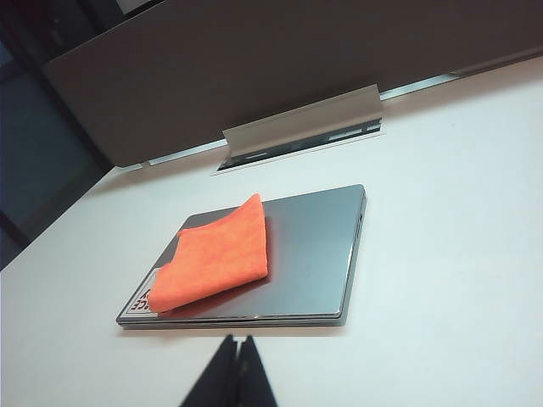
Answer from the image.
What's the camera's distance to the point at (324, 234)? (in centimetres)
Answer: 49.2 centimetres
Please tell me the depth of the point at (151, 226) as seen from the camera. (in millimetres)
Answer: 785 millimetres
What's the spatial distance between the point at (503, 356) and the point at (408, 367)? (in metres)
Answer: 0.073 metres
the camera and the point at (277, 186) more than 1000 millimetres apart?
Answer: no
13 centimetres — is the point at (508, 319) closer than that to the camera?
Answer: no
